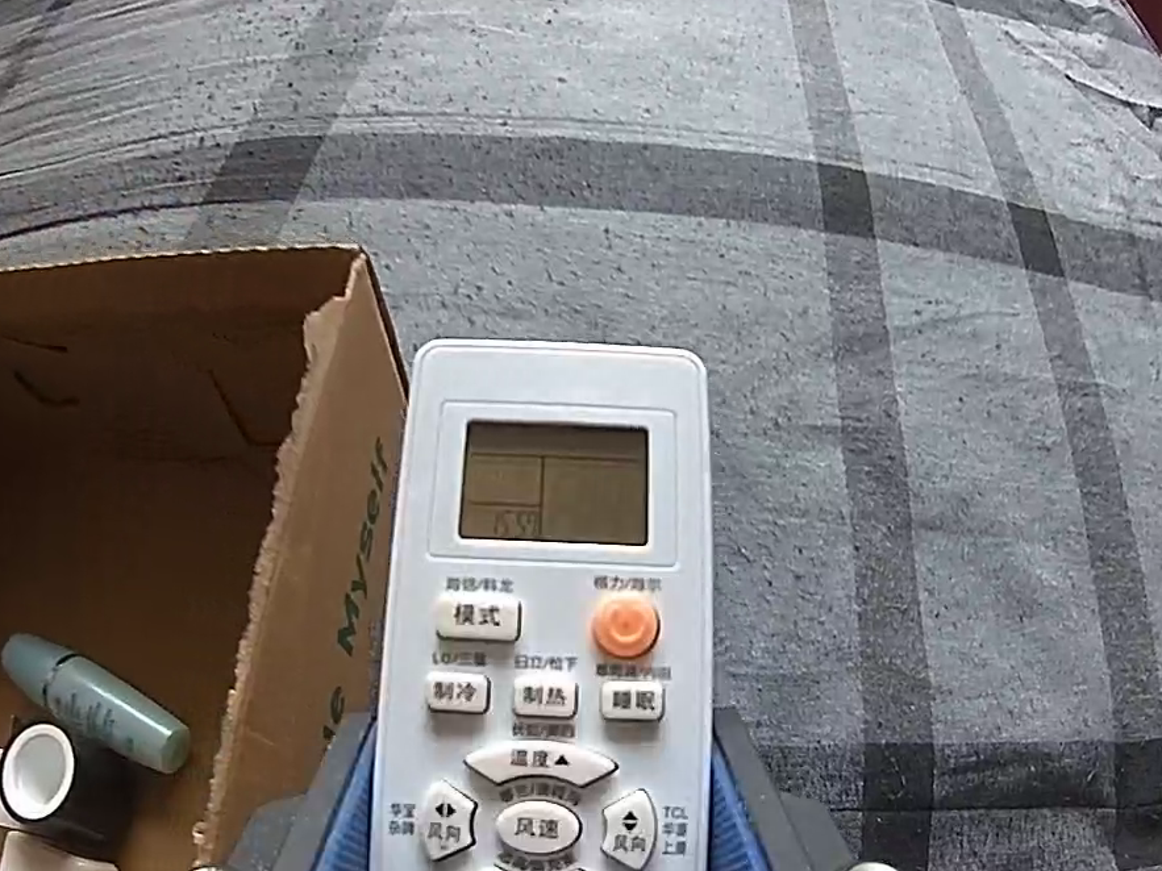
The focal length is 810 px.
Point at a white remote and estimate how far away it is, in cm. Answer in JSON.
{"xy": [545, 633], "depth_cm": 10.9}
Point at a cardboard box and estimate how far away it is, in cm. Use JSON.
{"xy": [136, 461], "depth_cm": 31.6}
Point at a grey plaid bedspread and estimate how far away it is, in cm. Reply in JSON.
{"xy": [1057, 586], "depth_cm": 28.2}
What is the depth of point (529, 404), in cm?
11.9
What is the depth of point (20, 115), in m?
0.449
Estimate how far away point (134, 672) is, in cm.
27.7
